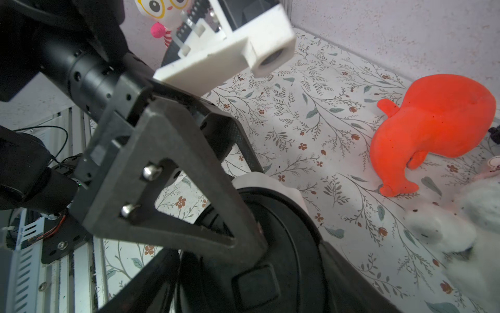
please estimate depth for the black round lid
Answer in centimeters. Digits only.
8.5
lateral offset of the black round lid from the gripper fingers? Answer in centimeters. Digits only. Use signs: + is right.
1.7
